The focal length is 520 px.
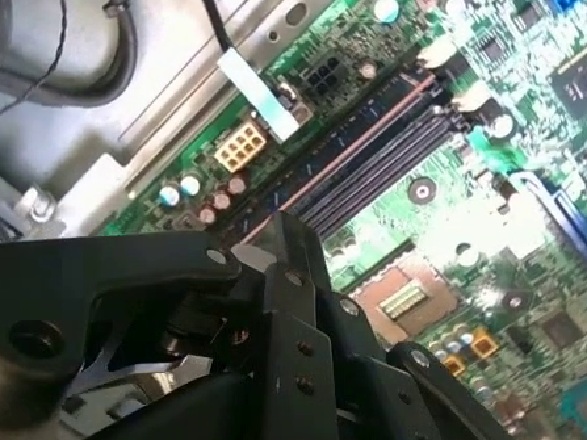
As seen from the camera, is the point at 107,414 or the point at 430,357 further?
the point at 107,414

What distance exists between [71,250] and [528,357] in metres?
0.243

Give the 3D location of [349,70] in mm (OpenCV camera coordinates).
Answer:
(21, -55, 198)

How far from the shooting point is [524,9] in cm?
19.4

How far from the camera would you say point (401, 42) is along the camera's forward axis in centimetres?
19.7

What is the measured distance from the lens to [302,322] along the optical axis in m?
0.098

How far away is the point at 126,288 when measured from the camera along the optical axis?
87 millimetres

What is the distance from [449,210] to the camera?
22.6 cm

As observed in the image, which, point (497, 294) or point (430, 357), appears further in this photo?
point (497, 294)

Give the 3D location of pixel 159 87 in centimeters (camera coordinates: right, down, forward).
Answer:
(-5.5, -5.4, 21.4)

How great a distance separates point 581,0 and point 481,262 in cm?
10.8

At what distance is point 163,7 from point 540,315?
21.7 cm

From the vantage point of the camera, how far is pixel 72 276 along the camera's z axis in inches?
3.19

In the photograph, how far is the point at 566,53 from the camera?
0.201 m

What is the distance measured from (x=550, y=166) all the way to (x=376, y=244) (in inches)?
3.07

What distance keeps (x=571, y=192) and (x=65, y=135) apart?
0.217 m

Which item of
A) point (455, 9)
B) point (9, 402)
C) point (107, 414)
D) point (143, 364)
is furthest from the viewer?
point (107, 414)

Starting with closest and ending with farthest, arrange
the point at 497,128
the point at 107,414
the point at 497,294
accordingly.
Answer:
the point at 497,128
the point at 497,294
the point at 107,414

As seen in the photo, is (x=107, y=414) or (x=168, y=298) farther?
(x=107, y=414)

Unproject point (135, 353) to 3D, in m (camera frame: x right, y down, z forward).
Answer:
(-0.031, 0.026, 0.100)

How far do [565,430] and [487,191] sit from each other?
0.135 meters

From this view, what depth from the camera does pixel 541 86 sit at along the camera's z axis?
0.206 meters

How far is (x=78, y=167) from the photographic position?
22.6 centimetres
